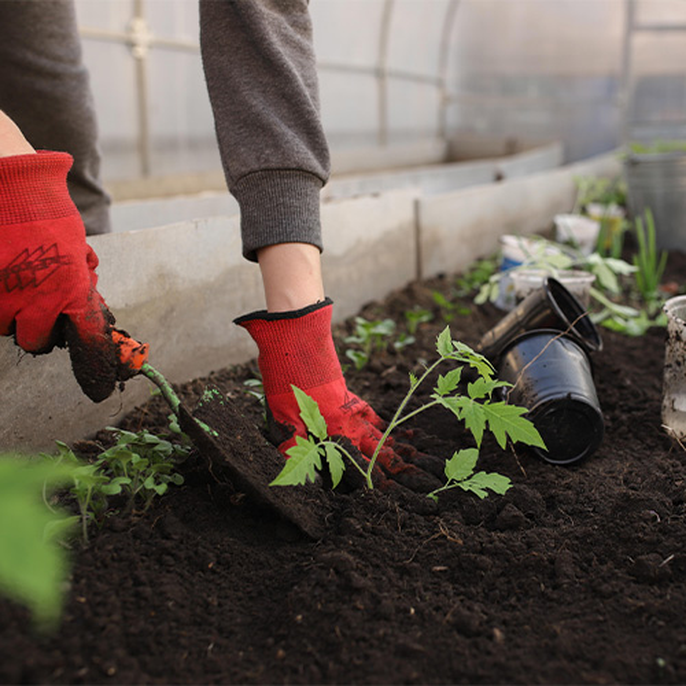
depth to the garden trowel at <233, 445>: 98.7 cm
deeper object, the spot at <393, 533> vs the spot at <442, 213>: The spot at <442, 213>
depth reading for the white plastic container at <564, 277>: 151.3 cm
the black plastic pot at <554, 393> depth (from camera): 108.9 cm
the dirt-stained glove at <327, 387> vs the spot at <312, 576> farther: The dirt-stained glove at <327, 387>
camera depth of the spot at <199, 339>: 128.9 cm
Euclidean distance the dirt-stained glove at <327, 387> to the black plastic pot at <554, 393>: 21.5 cm
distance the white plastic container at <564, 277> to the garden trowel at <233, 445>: 67.3 cm
